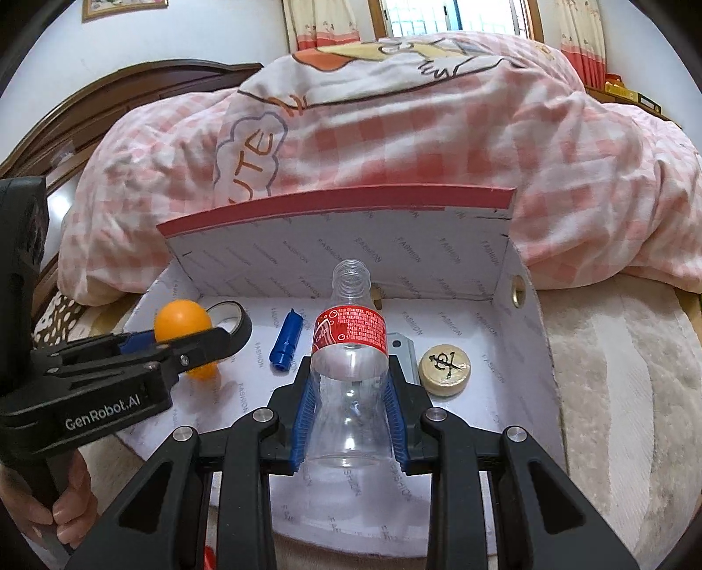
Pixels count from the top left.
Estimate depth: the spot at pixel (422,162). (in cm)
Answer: 15.5 cm.
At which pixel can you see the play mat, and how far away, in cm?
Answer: Play mat not visible.
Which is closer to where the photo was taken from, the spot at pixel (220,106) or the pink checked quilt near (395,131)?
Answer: The pink checked quilt near (395,131).
